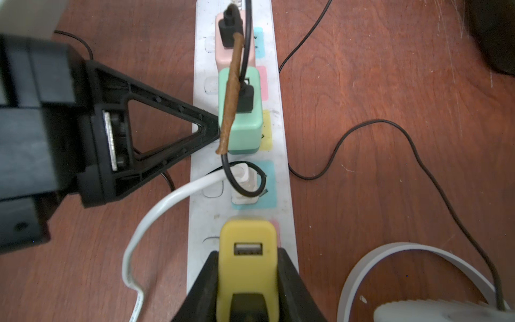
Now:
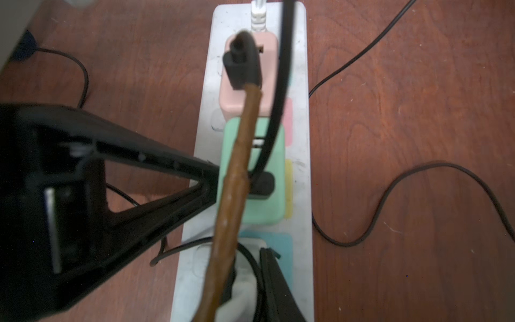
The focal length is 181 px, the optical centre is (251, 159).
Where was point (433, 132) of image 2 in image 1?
[377, 100]
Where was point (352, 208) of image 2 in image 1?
[318, 155]
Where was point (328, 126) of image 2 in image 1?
[301, 96]
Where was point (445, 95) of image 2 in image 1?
[386, 73]
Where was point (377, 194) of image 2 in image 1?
[336, 145]
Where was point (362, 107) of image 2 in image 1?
[326, 82]
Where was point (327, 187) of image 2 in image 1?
[300, 142]
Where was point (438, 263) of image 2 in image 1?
[377, 190]
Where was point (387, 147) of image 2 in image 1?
[344, 112]
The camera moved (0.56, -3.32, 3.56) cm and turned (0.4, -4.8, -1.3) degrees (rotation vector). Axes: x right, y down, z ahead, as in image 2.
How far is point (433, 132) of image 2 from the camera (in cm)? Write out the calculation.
Match in image 1: (377, 100)
Lens distortion: small
With the camera's turn undone = (377, 100) rotated by (-0.4, 4.8, 1.3) degrees = (402, 101)
Disparity in x = 402 - 433 = -31 px
Pixels from centre = 402 - 251 = 151 px
Depth = (focal length * move right - pixels from centre * move ahead) / disparity = (181 * 0.56 - 151 * 3.56) / (-31) = (101.36 - 537.56) / (-31) = -436.2 / (-31) = 14.1 cm
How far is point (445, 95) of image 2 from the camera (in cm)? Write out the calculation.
Match in image 1: (386, 73)
Lens distortion: small, but non-square pixels can throw off triangulation
Estimated depth ~ 14.5 cm
